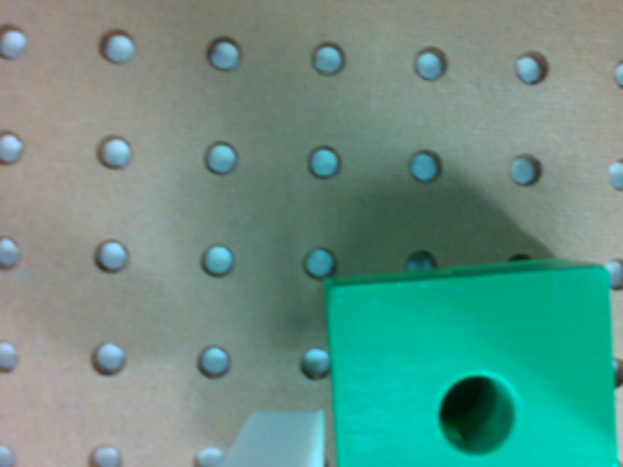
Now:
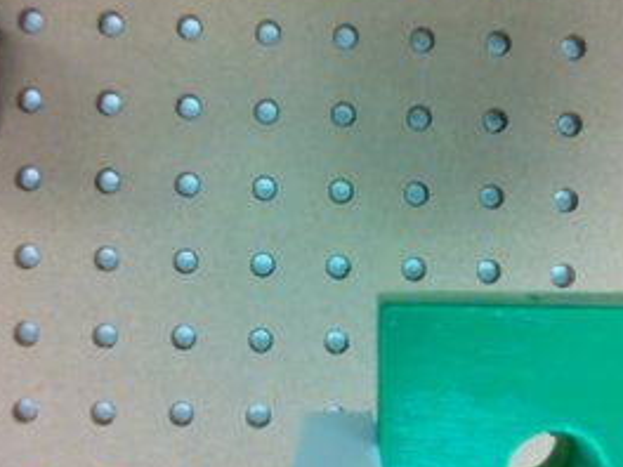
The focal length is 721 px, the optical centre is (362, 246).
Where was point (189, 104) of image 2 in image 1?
[116, 43]
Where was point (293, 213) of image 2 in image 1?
[259, 191]
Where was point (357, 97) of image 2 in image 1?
[345, 34]
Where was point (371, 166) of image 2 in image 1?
[364, 128]
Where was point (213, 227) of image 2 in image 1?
[150, 210]
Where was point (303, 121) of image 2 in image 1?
[271, 66]
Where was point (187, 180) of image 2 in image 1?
[114, 146]
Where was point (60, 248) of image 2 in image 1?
out of view
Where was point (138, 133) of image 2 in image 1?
[44, 81]
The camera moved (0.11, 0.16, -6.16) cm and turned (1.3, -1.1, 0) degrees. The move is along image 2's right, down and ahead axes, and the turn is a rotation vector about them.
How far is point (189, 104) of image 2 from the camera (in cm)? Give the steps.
Same point in image 1: (116, 43)
Lens distortion: small
With the camera's turn undone = (116, 43) rotated by (-1.3, 1.1, 0) degrees = (133, 62)
Disparity in x = 133 - 189 = -56 px
Pixels from centre = 133 - 362 = -229 px
Depth = (focal length * move right - pixels from centre * move ahead) / disparity = (721 * 0.11 - (-229) * (-6.16)) / (-56) = (79.31 - 1410.64) / (-56) = -1331.33 / (-56) = 23.8 cm
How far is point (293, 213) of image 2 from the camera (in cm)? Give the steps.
Same point in image 1: (259, 191)
Lens distortion: small
With the camera's turn undone = (259, 191) rotated by (-1.3, 1.1, 0) degrees = (273, 208)
Disparity in x = 273 - 293 = -20 px
Pixels from centre = 273 - 362 = -89 px
Depth = (focal length * move right - pixels from centre * move ahead) / disparity = (721 * 0.11 - (-89) * (-6.16)) / (-20) = (79.31 - 548.24) / (-20) = -468.93 / (-20) = 23.4 cm
